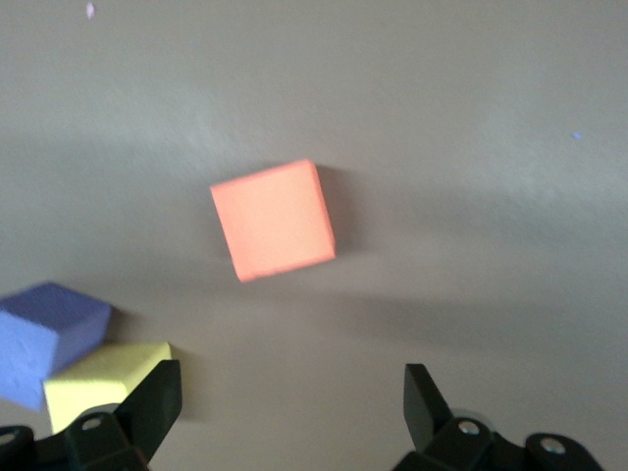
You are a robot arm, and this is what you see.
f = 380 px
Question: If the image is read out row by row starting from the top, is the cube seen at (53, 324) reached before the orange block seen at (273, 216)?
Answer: No.

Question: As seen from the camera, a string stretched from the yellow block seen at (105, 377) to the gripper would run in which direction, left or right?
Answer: Right.

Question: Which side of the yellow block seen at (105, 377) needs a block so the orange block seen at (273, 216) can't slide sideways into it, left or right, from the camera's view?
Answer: Right.

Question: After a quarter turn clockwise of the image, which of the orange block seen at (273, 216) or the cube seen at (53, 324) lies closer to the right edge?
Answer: The orange block.

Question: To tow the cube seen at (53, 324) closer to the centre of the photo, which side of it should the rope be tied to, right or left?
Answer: Right.

